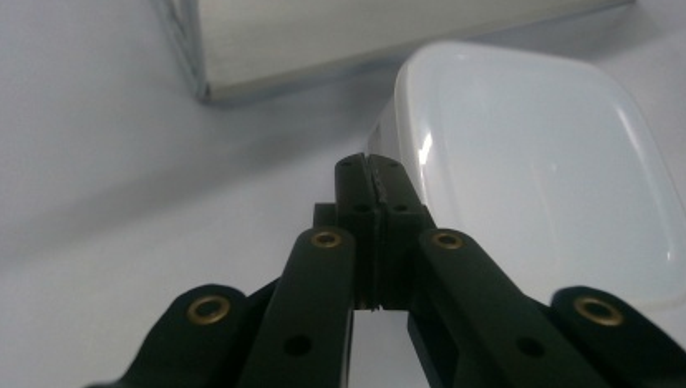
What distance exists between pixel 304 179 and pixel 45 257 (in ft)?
0.362

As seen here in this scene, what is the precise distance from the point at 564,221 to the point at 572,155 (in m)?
0.032

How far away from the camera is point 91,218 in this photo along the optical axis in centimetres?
14.9

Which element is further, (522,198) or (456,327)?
(522,198)

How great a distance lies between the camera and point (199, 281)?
0.152 meters

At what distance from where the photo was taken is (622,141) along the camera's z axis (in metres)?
0.158

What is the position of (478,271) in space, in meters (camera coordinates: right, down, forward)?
(0.026, 0.015, 0.069)

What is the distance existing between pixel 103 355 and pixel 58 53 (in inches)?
5.50

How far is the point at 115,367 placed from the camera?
13.3 cm

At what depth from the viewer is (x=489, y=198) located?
12.8 centimetres

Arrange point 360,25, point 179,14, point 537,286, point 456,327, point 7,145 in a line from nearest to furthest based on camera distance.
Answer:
point 456,327, point 537,286, point 7,145, point 179,14, point 360,25

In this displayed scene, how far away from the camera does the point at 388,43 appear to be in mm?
207

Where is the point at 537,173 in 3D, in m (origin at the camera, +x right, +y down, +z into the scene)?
(0.075, -0.008, 0.138)

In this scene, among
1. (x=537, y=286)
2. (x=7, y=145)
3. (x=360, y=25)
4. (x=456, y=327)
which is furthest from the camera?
(x=360, y=25)

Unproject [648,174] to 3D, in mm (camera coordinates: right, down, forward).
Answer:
(133, -8, 155)

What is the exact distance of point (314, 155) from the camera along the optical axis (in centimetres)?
18.7

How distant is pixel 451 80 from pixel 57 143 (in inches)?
6.68

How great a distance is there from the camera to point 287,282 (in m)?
0.066

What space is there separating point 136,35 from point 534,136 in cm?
19.6

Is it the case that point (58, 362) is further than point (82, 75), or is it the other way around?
point (82, 75)

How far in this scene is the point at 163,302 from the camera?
0.476 feet

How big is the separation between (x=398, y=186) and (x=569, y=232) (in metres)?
0.077

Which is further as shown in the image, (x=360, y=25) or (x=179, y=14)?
(x=360, y=25)
